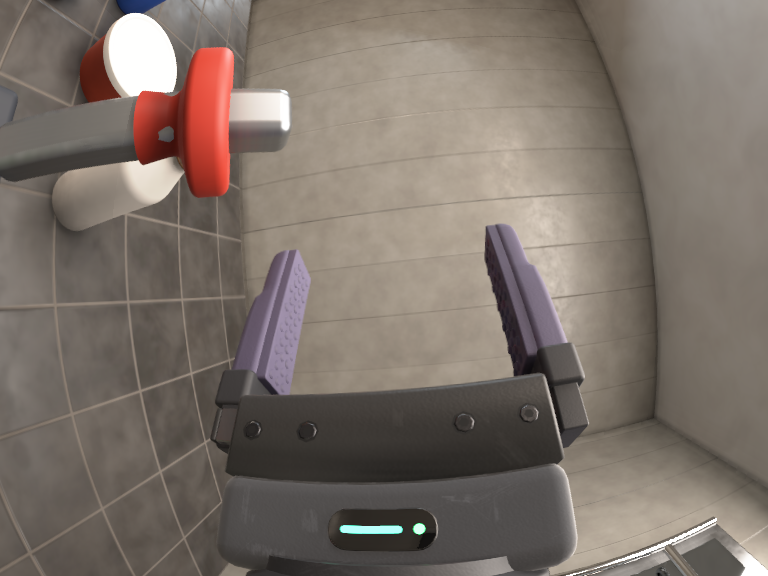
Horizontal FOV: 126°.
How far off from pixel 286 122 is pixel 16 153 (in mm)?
101

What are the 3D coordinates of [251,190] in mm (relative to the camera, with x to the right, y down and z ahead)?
(-858, -631, 2094)

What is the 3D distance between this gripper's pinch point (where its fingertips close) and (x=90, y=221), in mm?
250

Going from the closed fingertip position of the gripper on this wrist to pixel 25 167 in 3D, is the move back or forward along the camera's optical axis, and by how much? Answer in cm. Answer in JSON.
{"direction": "back", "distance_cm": 6.0}

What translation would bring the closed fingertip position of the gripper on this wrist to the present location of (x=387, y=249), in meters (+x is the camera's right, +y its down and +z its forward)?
(0.017, -0.206, 1.851)

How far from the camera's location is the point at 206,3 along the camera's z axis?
38.4 centimetres

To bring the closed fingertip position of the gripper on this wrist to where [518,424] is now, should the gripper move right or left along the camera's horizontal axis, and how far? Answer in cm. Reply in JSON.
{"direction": "right", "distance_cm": 2.2}

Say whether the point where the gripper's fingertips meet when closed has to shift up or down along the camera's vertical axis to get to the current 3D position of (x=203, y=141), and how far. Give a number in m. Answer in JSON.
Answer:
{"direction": "up", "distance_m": 0.028}

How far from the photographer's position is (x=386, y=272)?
1.982 m

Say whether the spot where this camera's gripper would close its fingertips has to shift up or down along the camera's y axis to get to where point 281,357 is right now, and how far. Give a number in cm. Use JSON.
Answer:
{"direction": "down", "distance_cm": 3.4}

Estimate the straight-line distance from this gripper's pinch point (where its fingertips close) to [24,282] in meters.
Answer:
0.276

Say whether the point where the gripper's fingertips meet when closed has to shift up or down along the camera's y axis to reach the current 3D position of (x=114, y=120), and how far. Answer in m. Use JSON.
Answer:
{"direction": "up", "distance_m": 0.041}

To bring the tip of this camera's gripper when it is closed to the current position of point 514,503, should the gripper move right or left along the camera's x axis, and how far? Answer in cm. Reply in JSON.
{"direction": "right", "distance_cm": 1.9}

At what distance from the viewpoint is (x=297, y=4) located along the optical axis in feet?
6.794

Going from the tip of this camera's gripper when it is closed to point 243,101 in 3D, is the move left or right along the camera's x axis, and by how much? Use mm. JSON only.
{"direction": "left", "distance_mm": 50}

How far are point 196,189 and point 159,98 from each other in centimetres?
3.5

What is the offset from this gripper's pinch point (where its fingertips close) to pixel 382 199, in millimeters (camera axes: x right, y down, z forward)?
(-12, -500, 1855)

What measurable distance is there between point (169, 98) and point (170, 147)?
0.017m

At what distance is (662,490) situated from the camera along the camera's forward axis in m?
1.043

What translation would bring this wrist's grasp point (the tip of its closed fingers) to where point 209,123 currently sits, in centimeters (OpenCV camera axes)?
(-5.2, -3.3, -4.8)
